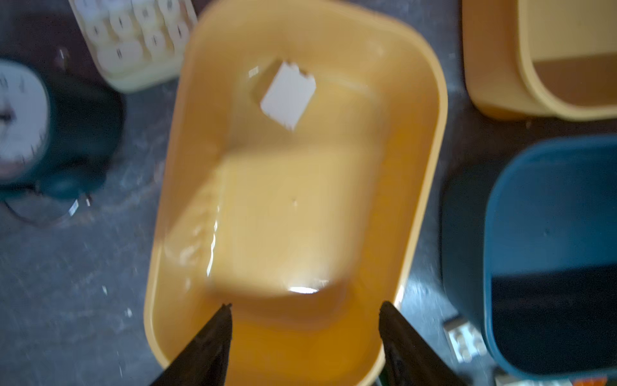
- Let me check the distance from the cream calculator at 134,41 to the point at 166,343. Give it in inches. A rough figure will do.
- As the crow flies, the cream calculator at 134,41 to the point at 166,343 is 8in.
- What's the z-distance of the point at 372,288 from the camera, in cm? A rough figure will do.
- From the lens, the point at 372,288 is about 17cm away.
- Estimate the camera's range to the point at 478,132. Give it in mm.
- The camera is separated from the point at 478,132 by 202mm.
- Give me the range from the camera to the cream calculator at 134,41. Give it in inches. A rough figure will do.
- Relative to the camera, the cream calculator at 134,41 sits at a depth of 6in.
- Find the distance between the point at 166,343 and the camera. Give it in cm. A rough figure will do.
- Measured from the camera, the point at 166,343 is 14cm away.
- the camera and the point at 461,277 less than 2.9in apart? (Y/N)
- N
